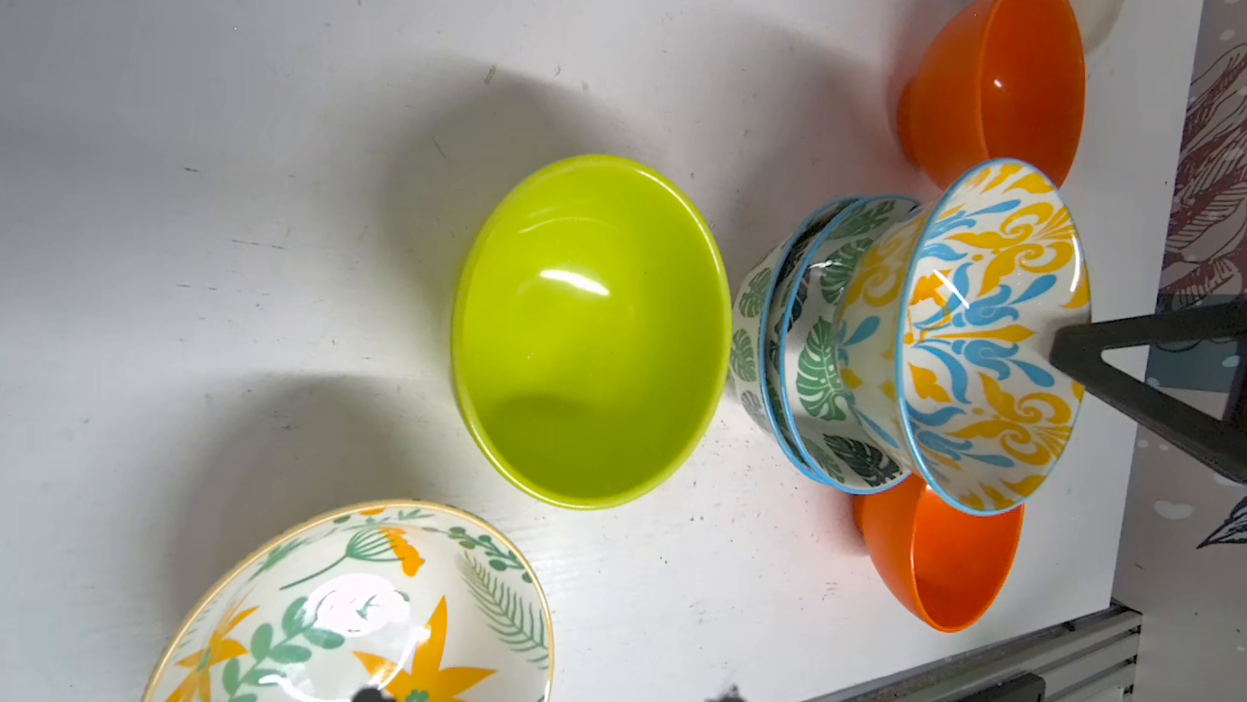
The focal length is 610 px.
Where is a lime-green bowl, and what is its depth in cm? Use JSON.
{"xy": [593, 285], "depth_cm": 24.4}
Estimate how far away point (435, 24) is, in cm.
22.0
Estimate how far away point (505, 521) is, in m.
0.257
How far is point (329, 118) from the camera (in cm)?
20.6
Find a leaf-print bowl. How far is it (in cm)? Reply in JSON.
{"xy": [389, 597], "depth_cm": 22.7}
